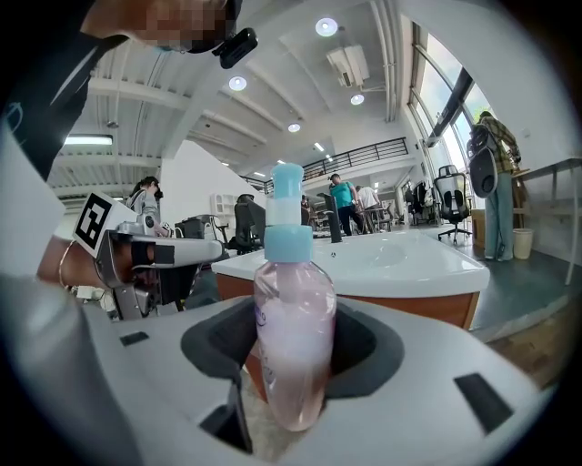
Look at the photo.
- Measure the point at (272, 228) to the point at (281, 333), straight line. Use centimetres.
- 6 centimetres.
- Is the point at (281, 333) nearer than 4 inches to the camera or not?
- Yep.
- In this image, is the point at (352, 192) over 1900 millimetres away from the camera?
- Yep.
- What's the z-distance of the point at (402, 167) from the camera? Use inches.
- 169 inches.
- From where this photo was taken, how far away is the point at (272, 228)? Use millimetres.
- 73 millimetres.
